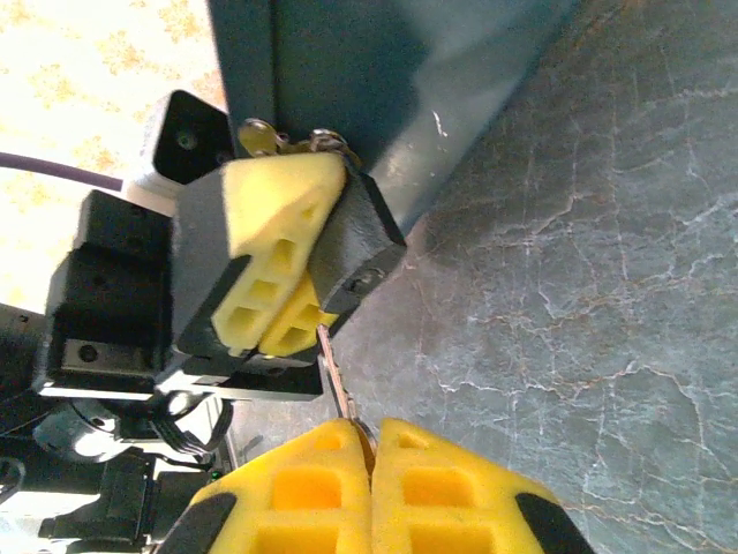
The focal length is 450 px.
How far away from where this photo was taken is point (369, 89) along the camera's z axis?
11.9cm

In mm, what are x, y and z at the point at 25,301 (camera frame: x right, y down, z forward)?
(-477, 39, 611)

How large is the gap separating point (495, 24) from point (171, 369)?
0.13 meters

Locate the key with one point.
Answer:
[334, 383]

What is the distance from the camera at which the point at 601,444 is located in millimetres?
126

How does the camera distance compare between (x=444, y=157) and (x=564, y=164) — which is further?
(x=564, y=164)

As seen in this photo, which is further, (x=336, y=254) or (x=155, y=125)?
(x=155, y=125)

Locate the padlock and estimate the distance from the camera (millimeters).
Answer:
(256, 137), 138 millimeters

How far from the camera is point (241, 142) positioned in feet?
0.46

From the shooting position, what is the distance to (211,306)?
127mm

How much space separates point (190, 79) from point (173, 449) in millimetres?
604

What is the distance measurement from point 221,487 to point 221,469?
18.39 inches

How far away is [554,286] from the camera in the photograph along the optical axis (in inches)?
6.00

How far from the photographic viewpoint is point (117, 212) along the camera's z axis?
15.8 centimetres

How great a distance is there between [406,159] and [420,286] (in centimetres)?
9.4

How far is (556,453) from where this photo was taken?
0.14 m

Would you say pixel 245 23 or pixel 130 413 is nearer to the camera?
pixel 245 23

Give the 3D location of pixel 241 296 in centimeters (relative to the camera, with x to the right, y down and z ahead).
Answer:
(-3.8, 0.7, 12.9)

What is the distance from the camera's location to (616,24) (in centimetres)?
15.3
